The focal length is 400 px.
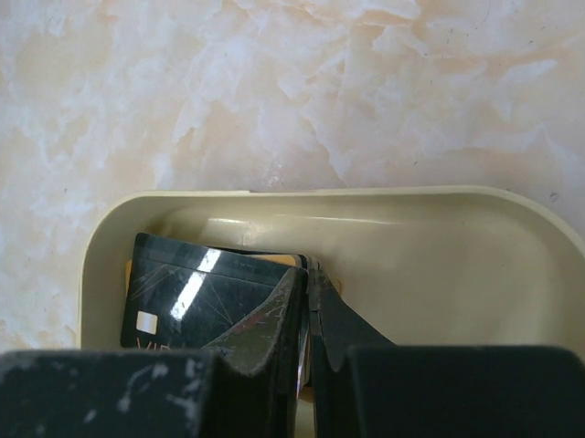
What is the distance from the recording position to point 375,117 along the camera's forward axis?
166 millimetres

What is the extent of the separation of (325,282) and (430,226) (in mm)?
53

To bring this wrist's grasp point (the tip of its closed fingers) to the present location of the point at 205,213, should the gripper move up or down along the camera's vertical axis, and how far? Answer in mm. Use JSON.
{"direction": "up", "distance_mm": 24}

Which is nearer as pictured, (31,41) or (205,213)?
(205,213)

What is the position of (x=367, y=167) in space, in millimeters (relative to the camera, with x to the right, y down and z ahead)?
(32, -22, 167)

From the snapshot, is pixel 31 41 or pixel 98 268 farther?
pixel 31 41

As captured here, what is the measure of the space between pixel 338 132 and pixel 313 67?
32 mm

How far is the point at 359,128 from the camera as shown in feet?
0.553

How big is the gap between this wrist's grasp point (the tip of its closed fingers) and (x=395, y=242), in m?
0.039

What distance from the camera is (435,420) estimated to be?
30 millimetres

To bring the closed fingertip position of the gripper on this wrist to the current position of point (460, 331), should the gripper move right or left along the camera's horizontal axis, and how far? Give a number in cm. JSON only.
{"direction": "right", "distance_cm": 5.9}

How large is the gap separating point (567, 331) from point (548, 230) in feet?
0.118

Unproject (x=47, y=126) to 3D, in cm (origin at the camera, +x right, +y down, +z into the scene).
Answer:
(-14.8, -5.6, 24.6)

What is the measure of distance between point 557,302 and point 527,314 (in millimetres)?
11

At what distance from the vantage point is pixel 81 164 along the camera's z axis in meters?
0.233

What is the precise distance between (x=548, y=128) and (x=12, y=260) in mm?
299

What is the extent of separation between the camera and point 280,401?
8.2 centimetres

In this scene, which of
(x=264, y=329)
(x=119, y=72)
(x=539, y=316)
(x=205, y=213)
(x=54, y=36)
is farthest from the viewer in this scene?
(x=54, y=36)

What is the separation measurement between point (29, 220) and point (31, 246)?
0.016 metres

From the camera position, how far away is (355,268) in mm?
165

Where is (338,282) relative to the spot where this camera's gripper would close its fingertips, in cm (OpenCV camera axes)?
(1.4, 0.5, 1.5)

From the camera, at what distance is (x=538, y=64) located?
0.142 m

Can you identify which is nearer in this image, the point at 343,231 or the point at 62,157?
the point at 343,231

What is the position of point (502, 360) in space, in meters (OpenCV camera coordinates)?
(0.018, 0.012, 0.032)

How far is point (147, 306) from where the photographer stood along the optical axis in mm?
186

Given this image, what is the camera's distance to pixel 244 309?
0.165 metres

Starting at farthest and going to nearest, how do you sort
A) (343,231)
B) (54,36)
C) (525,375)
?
(54,36) > (343,231) > (525,375)
